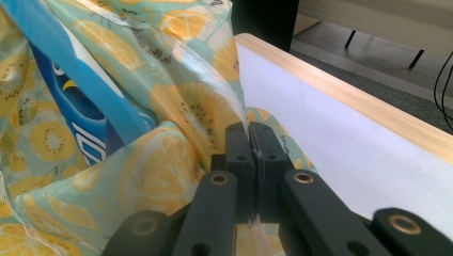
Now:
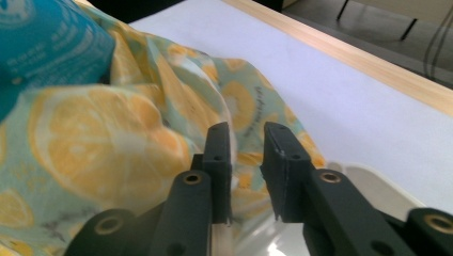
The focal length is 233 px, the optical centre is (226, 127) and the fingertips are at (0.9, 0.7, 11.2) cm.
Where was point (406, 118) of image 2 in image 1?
[413, 168]
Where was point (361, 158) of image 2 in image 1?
[371, 205]
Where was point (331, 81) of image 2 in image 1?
[341, 127]
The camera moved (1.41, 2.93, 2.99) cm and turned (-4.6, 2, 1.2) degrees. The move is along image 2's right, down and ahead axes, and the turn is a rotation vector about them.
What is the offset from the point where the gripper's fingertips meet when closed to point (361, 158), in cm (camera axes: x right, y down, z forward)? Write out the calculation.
In image 1: (371, 205)
Lens distortion: small
Corrected for the turn = (371, 205) rotated by (4.6, -2, -1.2) degrees = (358, 181)
Parallax in y = 181 − 158 = 23 px
Pixels from centre = 181 − 127 = 54 px
Depth = (focal length × move down − pixels from centre × move ahead) / parallax = (233 × 2.93 − 54 × 2.99) / 23 = (682.69 − 161.46) / 23 = 521.23 / 23 = 22.7 cm
Right of the camera = (x − centre x) × depth / focal length = (361 − 226) × 22.7 / 233 = 13.2 cm
Down from the camera = (y − centre y) × depth / focal length = (158 − 127) × 22.7 / 233 = 3.0 cm
Offset = (right, down, depth) − fingertips = (13.2, 3.0, 22.7) − (0.9, 0.7, 11.2) = (12.3, 2.3, 11.5) cm
If I closed now, would that point be between the fingertips? no
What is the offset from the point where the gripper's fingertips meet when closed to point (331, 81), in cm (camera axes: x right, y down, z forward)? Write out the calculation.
In image 1: (341, 127)
Lens distortion: small
Corrected for the turn = (341, 127) rotated by (4.6, -2, -1.2) degrees = (331, 106)
Parallax in y = 106 − 81 = 25 px
Pixels from centre = 106 − 127 = -21 px
Depth = (focal length × move down − pixels from centre × move ahead) / parallax = (233 × 2.93 − (-21) × 2.99) / 25 = (682.69 − (-62.79)) / 25 = 745.48 / 25 = 29.8 cm
Right of the camera ≈ 13.6 cm
Down from the camera ≈ -5.9 cm
Offset = (right, down, depth) − fingertips = (13.6, -5.9, 29.8) − (0.9, 0.7, 11.2) = (12.7, -6.6, 18.6) cm
If I closed now, would that point be between the fingertips? no
